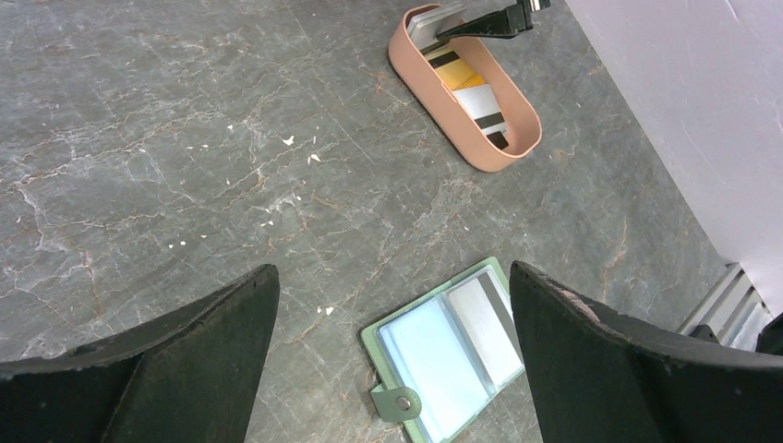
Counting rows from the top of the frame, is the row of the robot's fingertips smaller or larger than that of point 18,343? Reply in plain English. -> The row number is smaller for the robot's fingertips.
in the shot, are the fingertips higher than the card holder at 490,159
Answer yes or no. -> No.
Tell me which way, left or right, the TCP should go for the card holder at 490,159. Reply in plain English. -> In this image, the card holder at 490,159 sits on the gripper's right.
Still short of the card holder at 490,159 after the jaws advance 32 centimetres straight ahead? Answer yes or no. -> no
